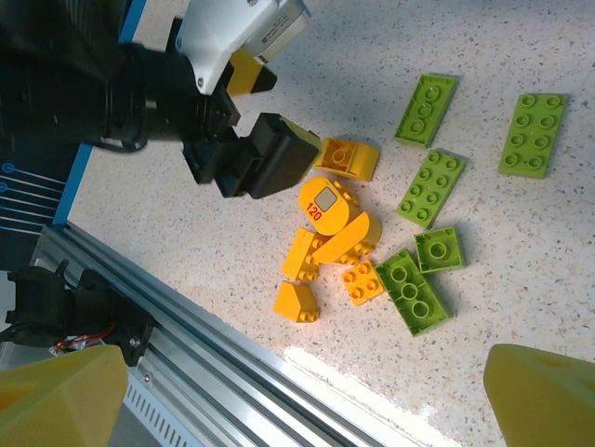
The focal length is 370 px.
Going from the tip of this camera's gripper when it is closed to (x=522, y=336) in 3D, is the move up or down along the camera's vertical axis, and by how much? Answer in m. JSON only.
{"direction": "down", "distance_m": 0.044}

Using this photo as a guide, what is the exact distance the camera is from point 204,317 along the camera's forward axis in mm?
438

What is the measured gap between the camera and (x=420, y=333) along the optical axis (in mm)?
284

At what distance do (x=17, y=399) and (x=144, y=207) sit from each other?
1.684 feet

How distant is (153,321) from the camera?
480 millimetres

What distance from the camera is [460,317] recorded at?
0.285 metres

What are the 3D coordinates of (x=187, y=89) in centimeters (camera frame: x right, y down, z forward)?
(-6.8, -8.3, 22.0)

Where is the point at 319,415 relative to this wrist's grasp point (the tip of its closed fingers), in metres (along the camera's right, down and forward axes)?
(0.017, 0.139, 0.241)

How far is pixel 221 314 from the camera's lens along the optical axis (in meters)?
0.419

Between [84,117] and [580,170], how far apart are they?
32.7 cm

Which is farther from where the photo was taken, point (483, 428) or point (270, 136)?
point (483, 428)

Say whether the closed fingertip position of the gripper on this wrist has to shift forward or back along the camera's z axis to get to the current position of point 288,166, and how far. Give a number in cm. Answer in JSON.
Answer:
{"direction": "forward", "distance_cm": 16.0}

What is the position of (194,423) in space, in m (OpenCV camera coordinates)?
(-0.118, 0.221, 0.408)

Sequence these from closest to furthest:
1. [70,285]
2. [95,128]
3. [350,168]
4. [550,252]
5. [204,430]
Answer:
[95,128] → [550,252] → [350,168] → [204,430] → [70,285]

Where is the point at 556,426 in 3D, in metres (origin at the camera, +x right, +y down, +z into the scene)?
(0.049, 0.038, 0.069)

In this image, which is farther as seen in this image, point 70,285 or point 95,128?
point 70,285

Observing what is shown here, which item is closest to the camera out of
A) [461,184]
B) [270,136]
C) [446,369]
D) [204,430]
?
[270,136]

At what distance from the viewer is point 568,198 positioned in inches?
10.31

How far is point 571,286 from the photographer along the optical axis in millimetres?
251

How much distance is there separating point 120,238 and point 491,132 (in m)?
0.519

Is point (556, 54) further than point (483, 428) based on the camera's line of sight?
Yes

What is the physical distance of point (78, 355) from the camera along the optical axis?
0.272 feet

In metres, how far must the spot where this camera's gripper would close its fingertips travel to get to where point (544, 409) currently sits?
0.052

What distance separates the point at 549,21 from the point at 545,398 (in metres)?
0.335

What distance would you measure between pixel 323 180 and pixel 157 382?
33.1 centimetres

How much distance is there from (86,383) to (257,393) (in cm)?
32.7

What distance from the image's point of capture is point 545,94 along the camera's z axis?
28.3cm
